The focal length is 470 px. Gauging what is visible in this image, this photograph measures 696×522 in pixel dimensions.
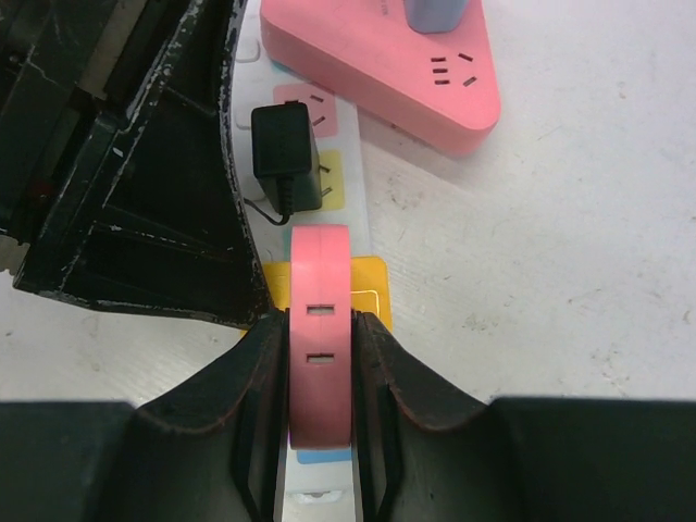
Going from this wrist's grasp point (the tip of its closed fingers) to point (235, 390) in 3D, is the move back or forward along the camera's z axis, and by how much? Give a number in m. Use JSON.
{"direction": "back", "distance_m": 0.067}

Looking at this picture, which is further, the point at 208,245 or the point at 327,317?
the point at 208,245

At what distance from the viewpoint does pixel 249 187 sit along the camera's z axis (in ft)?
0.839

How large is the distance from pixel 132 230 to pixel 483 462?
11.6 cm

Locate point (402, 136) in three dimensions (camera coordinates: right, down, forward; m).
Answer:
(0.034, -0.077, 0.292)

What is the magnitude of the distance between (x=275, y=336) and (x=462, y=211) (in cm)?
19.4

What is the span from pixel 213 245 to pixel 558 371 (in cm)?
20.9

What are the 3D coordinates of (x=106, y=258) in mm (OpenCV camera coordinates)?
(-69, -1, 131)

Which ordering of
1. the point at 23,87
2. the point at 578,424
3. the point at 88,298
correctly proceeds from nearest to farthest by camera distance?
the point at 578,424
the point at 23,87
the point at 88,298

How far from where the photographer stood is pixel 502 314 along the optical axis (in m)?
0.272

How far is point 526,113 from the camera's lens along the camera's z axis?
0.971ft

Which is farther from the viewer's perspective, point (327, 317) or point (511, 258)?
point (511, 258)

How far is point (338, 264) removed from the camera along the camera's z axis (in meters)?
0.126

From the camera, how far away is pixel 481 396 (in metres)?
0.264

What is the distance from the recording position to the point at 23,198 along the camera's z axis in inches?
4.21

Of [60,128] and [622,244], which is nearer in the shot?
[60,128]

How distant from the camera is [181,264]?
0.482 ft

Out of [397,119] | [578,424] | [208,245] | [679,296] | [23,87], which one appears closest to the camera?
[578,424]

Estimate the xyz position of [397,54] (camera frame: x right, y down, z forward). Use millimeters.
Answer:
(25, -103, 236)

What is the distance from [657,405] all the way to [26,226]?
126mm

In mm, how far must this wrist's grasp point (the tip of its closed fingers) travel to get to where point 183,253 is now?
47

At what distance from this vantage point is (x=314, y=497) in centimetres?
24.9

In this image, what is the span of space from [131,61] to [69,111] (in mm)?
20

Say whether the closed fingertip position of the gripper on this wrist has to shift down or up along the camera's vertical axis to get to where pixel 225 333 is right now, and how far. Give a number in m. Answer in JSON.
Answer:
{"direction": "down", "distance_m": 0.023}

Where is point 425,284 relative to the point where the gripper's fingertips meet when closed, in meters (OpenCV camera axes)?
(0.054, -0.005, 0.126)

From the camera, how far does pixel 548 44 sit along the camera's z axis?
30.5cm

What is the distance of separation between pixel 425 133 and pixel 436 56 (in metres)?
0.038
